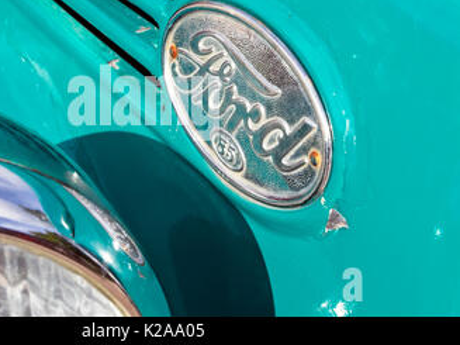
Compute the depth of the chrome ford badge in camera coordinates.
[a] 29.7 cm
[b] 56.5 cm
[b] 56.5 cm
